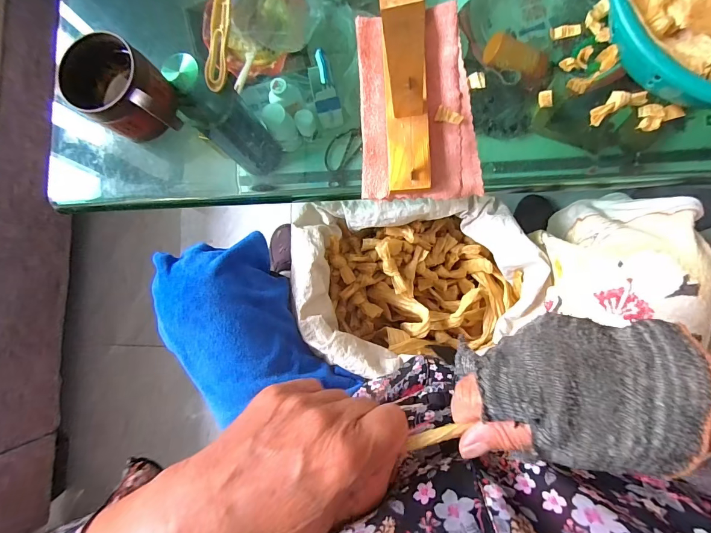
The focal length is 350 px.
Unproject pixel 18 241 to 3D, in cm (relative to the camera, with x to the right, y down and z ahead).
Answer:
(-73.9, -5.5, 77.7)

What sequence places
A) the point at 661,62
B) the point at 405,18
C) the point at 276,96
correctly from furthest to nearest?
the point at 276,96, the point at 661,62, the point at 405,18

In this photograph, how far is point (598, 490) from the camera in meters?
0.192

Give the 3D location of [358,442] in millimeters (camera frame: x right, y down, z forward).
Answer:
(1, 88, 176)

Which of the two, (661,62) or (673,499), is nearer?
(673,499)

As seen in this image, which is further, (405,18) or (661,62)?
(661,62)

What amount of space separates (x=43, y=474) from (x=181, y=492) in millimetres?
970

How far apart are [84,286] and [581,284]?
111.2cm

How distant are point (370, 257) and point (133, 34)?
566 millimetres

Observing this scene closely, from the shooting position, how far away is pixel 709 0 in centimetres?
30.6

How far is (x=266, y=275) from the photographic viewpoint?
464mm

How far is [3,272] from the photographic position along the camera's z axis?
2.428 feet

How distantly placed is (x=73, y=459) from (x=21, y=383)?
25.4 cm

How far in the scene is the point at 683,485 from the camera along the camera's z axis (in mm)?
214

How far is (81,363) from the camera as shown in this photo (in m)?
0.878

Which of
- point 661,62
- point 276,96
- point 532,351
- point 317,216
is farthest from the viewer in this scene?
point 276,96

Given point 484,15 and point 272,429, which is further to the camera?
point 484,15

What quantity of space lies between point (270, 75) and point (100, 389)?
0.878 metres

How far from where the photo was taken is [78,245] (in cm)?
92.2

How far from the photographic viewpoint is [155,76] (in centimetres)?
43.0

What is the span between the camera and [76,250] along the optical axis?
36.07 inches

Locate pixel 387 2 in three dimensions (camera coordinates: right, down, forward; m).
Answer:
(0.022, -0.184, 0.246)

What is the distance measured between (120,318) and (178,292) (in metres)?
0.717
